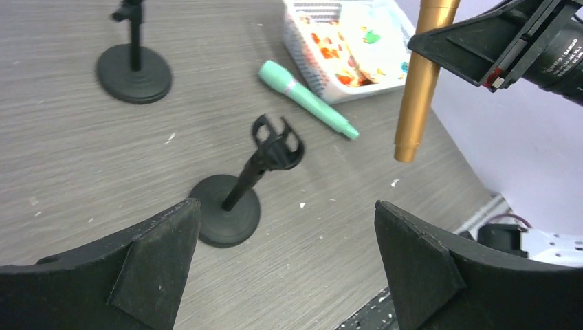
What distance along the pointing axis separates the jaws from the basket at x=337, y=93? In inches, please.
14.9 inches
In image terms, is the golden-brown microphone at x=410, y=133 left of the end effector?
Nope
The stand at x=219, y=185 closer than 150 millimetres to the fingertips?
Nope
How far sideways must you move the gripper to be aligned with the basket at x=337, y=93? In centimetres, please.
Right: 8.8 centimetres
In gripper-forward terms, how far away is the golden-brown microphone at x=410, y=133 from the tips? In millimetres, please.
161 millimetres
